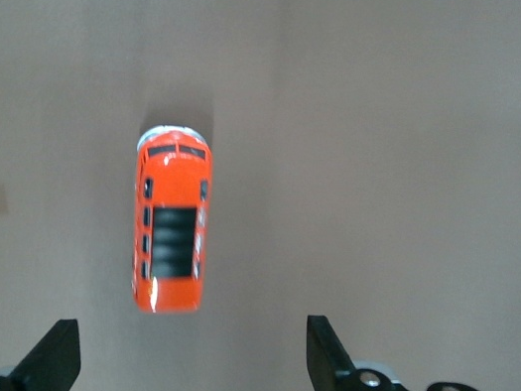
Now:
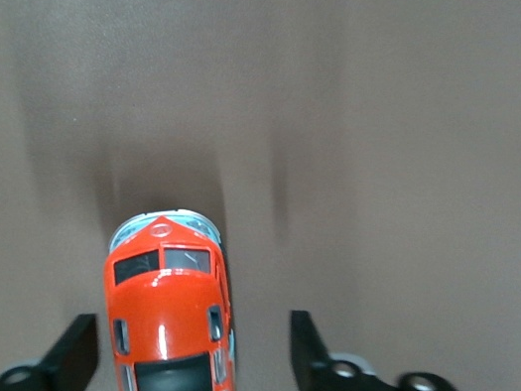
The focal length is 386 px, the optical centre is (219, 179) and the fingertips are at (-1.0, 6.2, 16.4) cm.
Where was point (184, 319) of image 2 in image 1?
[187, 184]
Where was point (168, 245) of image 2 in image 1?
[181, 143]
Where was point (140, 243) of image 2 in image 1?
[163, 140]
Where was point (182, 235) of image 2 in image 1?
[189, 140]
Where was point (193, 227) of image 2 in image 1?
[195, 137]
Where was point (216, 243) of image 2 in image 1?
[208, 148]
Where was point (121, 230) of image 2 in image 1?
[147, 133]
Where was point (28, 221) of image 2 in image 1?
[83, 118]
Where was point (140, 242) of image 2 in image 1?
[163, 139]
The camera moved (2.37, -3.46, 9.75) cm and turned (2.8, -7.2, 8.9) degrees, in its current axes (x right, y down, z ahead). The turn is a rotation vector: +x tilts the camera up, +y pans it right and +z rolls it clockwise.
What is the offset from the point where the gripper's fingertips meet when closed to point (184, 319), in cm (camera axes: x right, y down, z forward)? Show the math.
Match in image 1: (187, 184)
Lens distortion: small
With the camera's turn undone = (187, 184) rotated by (-2.8, 7.2, -8.9) degrees = (238, 204)
Shift in y = 204 - 319 = -115 px
Pixels from centre = 204 - 179 = 25 px
Depth = (focal length * move down - pixels from centre * move ahead) / shift = (386 * (-3.46) - 25 * 9.75) / (-115) = (-1335.56 - 243.75) / (-115) = -1579.31 / (-115) = 13.7 cm
Right of the camera = (x - centre x) * depth / focal length = (184 - 219) * 13.7 / 386 = -1.2 cm
Down from the camera = (y - centre y) * depth / focal length = (319 - 179) * 13.7 / 386 = 5.0 cm
From the fingertips = (right, down, depth) - fingertips = (-1.2, 5.0, 13.7) - (-1.0, 6.2, 16.4) = (-0.2, -1.2, -2.7) cm
Would the fingertips close on that exact spot? maybe
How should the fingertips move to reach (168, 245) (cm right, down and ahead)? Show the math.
Match in image 1: (181, 143)
Lens distortion: small
With the camera's turn undone = (181, 143) rotated by (-2.8, 7.2, -8.9) degrees = (226, 165)
Shift in y = 165 - 245 = -80 px
Pixels from centre = 165 - 179 = -14 px
Depth = (focal length * move down - pixels from centre * move ahead) / shift = (386 * (-3.46) - (-14) * 9.75) / (-80) = (-1335.56 - (-136.5)) / (-80) = -1199.06 / (-80) = 15.0 cm
Right of the camera = (x - centre x) * depth / focal length = (168 - 219) * 15.0 / 386 = -2.0 cm
Down from the camera = (y - centre y) * depth / focal length = (245 - 179) * 15.0 / 386 = 2.6 cm
From the fingertips = (right, down, depth) - fingertips = (-2.0, 2.6, 15.0) - (-1.0, 6.2, 16.4) = (-1.0, -3.6, -1.4) cm
Would the fingertips close on that exact spot? no
